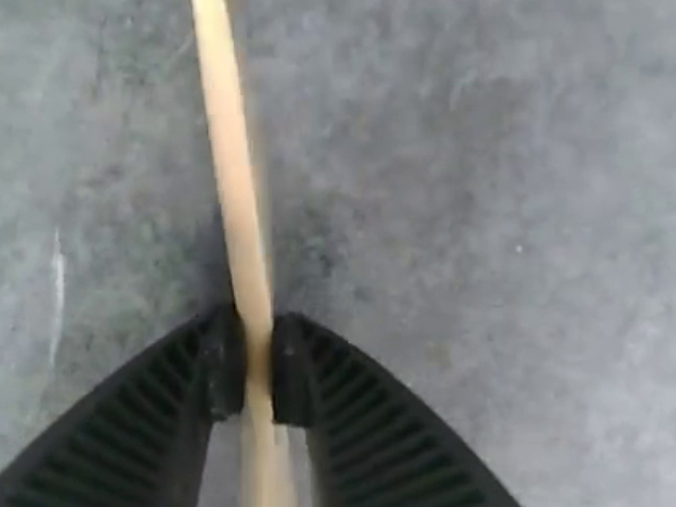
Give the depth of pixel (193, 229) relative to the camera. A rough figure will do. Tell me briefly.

Along the camera's viewing axis, pixel (193, 229) is 5 inches out.

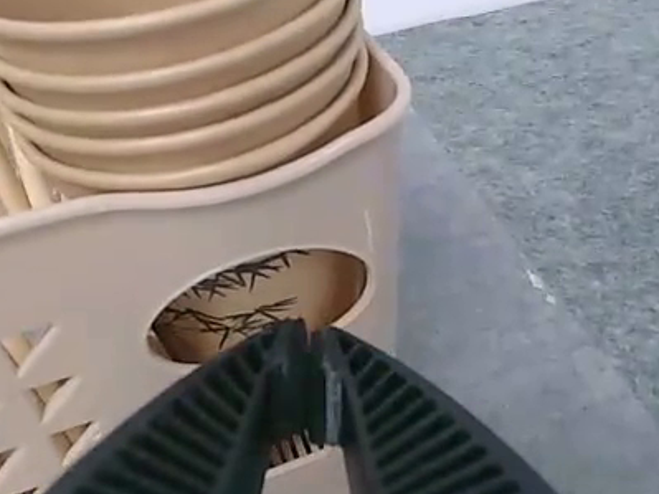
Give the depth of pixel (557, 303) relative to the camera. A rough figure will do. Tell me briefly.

Along the camera's viewing axis, pixel (557, 303) is 12 inches out.

